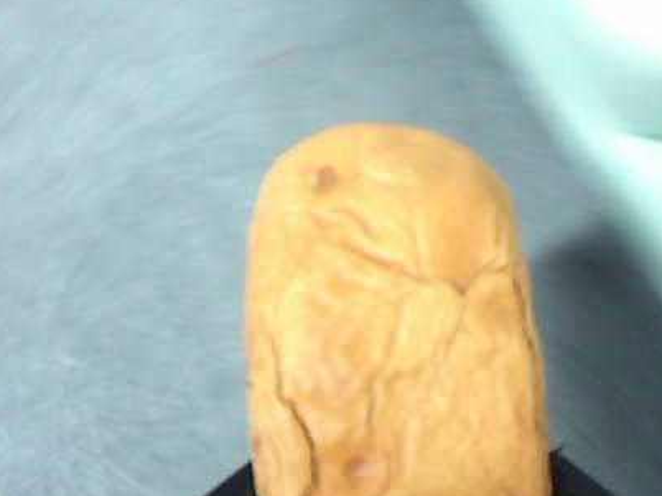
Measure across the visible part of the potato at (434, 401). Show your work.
Real size ≈ 4.2 cm
Edges: (251, 415), (543, 393)
Size in the image = √((543 − 251)² + (415 − 393)²) = 293 px
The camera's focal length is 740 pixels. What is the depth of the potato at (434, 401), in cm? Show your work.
Depth = focal length × real size / size in the image = 740 × 4.2 / 293 = 10.6 cm
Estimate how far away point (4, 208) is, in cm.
25.8
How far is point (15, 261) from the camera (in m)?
0.253
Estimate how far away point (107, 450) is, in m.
0.236
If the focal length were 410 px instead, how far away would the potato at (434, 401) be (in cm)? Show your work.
Depth = focal length × real size / size in the image = 410 × 4.2 / 293 = 5.9 cm
